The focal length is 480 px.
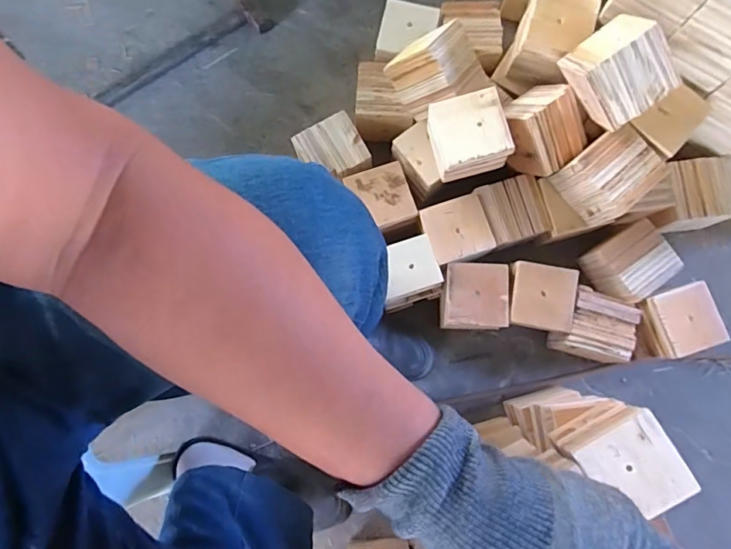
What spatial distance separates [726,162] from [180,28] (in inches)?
37.09

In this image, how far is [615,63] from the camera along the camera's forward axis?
577 mm

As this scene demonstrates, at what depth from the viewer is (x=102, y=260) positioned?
21.3cm

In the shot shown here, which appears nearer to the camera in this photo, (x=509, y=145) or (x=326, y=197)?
(x=326, y=197)

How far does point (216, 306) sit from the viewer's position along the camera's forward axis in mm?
217

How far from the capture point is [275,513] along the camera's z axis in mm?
600

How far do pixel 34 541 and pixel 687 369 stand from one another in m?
0.869

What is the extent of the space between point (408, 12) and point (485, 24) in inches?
4.96

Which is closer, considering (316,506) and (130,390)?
(130,390)

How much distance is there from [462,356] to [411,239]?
21.7 cm

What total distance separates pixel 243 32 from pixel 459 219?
52.0 cm

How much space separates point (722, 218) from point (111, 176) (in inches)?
33.04

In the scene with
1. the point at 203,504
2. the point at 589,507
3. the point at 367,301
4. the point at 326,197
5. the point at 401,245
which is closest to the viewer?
the point at 589,507

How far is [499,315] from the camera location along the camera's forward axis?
69.4 cm

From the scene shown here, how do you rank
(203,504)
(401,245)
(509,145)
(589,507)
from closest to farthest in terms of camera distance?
(589,507), (203,504), (509,145), (401,245)

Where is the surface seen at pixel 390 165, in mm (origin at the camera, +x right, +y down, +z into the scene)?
(37, -165, 724)

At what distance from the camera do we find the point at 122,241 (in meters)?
0.213

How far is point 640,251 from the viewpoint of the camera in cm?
71.0

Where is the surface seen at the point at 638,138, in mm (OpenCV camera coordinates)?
(365, -182, 643)

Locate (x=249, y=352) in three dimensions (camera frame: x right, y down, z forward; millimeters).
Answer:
(-54, 36, 221)

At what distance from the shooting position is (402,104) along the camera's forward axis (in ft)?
2.410

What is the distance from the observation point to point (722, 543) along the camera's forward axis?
2.428ft

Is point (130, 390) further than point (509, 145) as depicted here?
No
